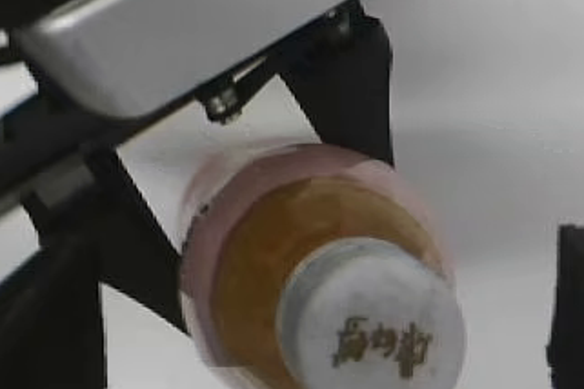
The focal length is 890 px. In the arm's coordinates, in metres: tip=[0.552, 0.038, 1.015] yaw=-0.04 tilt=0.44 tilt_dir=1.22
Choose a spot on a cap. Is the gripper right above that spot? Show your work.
Cap: pixel (368, 342)
Where the gripper would land: (301, 252)
Offset right in the picture ~ 0.010 m
Offset up in the picture ~ -0.014 m
Picture right, in the arm's axes = (cos(yaw), sin(yaw)) = (cos(-0.04), sin(-0.04)) = (0.999, -0.040)
Picture up, in the arm's axes = (-sin(yaw), cos(yaw)) = (0.040, 0.999)
Move = offset right * picture right + offset up * picture up = 0.010 * (0.999, -0.040) + (-0.014) * (0.040, 0.999) = (0.009, -0.014) m
Target = tip + move = (0.552, 0.038) + (0.009, -0.014) = (0.561, 0.024) m
Distance to move = sqrt(0.009**2 + (-0.014)**2) = 0.017 m
Lined up (within 0.02 m)? 0.017 < 0.02, so yes
